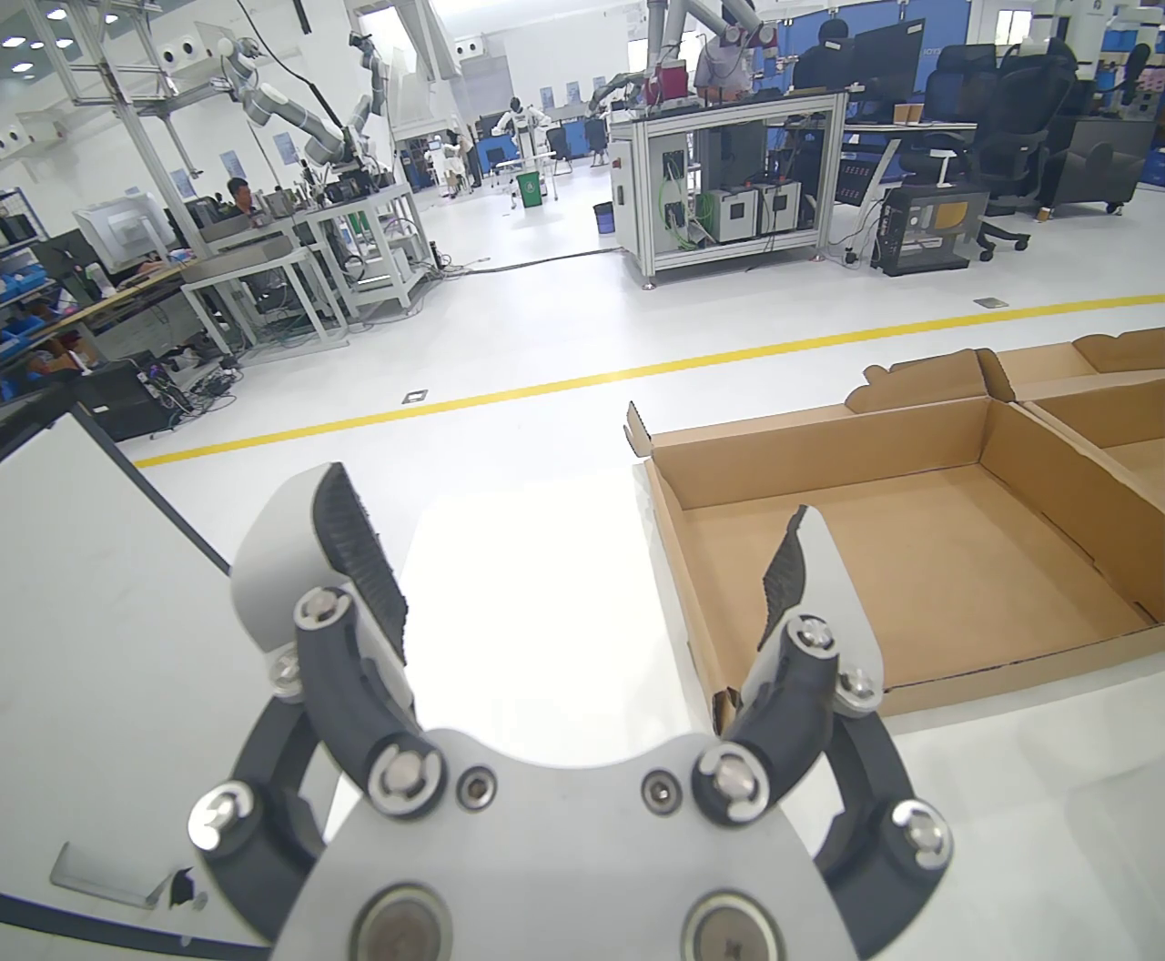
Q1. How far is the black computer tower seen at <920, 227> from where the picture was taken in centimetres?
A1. about 234.4 cm

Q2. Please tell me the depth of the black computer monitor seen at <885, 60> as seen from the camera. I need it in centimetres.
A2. about 209.2 cm

